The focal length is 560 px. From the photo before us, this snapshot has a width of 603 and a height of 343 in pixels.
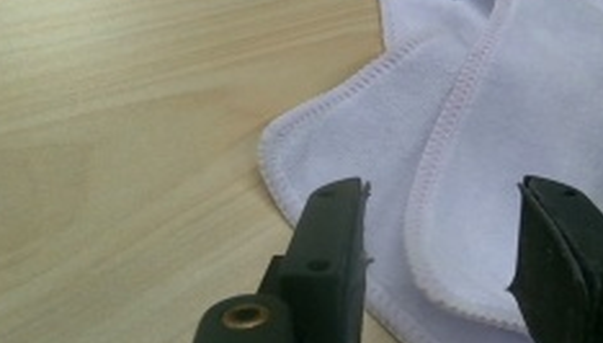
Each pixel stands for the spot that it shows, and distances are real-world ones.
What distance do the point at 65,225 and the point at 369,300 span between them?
8.1 centimetres

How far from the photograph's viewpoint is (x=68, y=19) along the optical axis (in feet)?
0.65

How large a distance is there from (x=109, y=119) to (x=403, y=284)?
0.328 ft

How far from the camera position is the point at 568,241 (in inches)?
2.84

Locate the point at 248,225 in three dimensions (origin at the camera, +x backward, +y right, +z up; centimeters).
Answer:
(-16.4, -1.4, -1.6)

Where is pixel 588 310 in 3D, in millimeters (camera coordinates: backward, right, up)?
(-65, 36, -17)

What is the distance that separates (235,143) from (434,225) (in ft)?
0.22

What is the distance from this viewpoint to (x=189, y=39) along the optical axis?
0.678 feet

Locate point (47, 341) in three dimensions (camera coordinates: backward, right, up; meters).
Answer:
(-0.133, -0.056, -0.038)

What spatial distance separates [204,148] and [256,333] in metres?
0.12

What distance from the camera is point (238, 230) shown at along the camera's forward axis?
16.2 centimetres

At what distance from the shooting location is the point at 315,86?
0.681ft

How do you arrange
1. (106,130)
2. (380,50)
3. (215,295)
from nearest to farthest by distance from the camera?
(215,295) → (106,130) → (380,50)

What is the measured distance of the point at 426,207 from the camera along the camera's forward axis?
16.0cm

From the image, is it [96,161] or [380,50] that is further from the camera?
[380,50]

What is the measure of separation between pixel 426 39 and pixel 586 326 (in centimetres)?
17.1

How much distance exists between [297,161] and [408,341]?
0.213 ft

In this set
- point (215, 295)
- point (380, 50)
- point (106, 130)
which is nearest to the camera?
point (215, 295)

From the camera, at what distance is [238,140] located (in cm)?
18.3

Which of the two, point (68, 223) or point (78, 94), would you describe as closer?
point (68, 223)

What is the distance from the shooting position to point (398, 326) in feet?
0.49

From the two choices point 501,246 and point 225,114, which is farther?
point 225,114

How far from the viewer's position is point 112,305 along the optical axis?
0.464 ft
